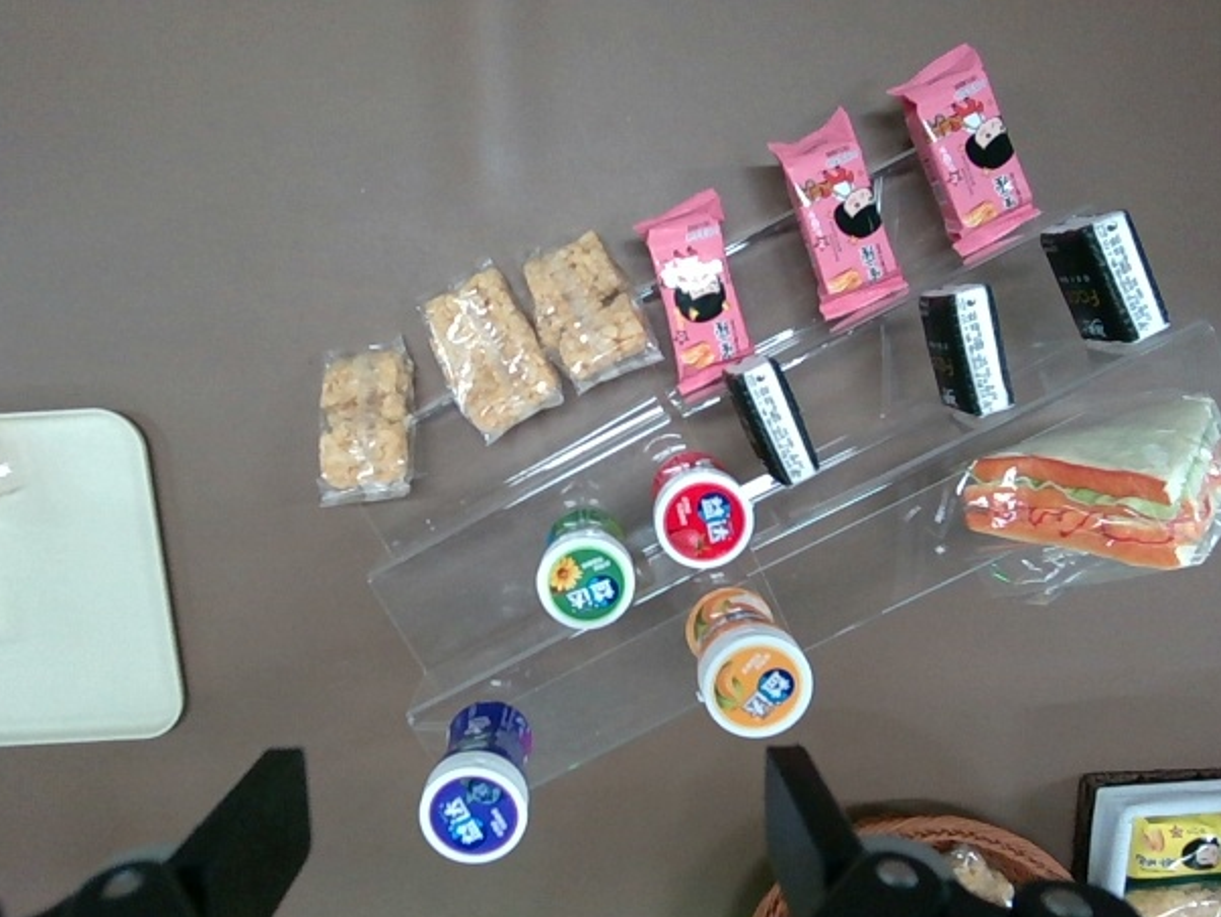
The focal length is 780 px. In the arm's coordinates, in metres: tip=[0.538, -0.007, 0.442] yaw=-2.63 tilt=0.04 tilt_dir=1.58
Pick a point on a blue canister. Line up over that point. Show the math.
Blue canister: pixel (473, 800)
Spot straight below the gripper: (593, 462)
Error right in the picture ≈ -0.058 m
Error up in the picture ≈ -0.143 m
Picture right, in the arm's axes = (cos(yaw), sin(yaw)) = (cos(-2.63), sin(-2.63)) = (-0.872, -0.490)
Picture up, in the arm's axes = (-sin(yaw), cos(yaw)) = (0.490, -0.872)
Move = error right × picture right + error up × picture up = -0.058 × (-0.872, -0.490) + (-0.143) × (0.490, -0.872) = (-0.019, 0.153) m
New position = tip + move = (0.538, -0.007) + (-0.019, 0.153) = (0.519, 0.146) m
Length of the move = √((-0.019)² + 0.153²) = 0.154 m
Lined up already (within 0.02 m)? 0.154 ≥ 0.02, so no
